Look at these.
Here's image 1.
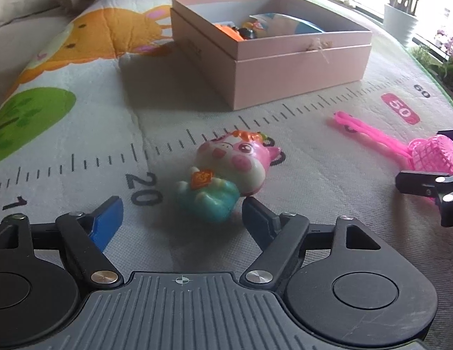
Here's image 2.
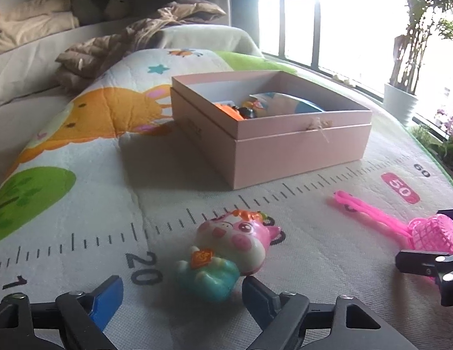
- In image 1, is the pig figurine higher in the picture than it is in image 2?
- Yes.
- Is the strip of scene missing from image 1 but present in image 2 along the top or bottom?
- Top.
